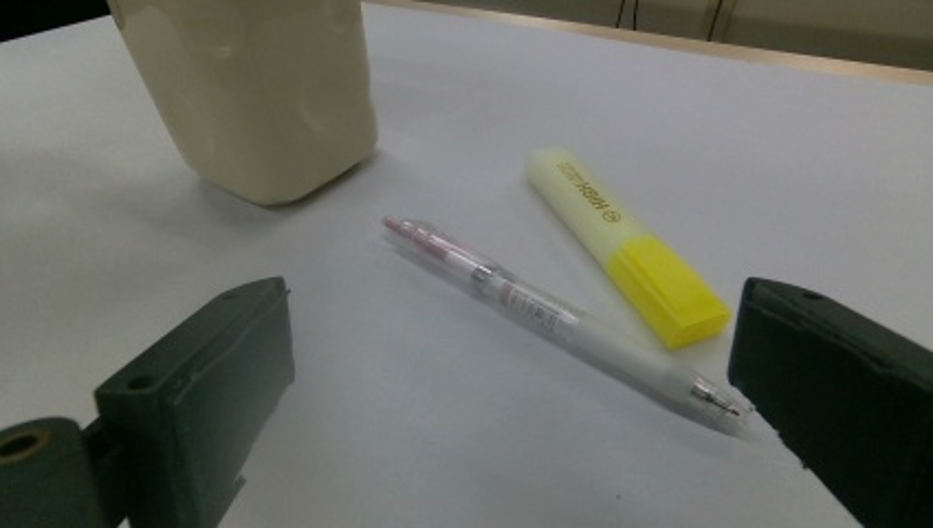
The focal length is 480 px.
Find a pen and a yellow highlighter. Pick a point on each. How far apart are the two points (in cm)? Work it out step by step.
Pen: pixel (650, 370), depth ≈ 14.7 cm
Yellow highlighter: pixel (678, 304), depth ≈ 15.7 cm
Offset in the image plane ≈ 2.4 cm
Depth offset = 15.7 − 14.7 = 1.0 cm
Straight-line distance = √(offset in the image plane² + depth offset²) = √(2.4² + 1.0²) = 2.6 cm
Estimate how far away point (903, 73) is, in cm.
37.6
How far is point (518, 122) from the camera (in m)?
0.286
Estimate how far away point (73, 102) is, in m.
0.330
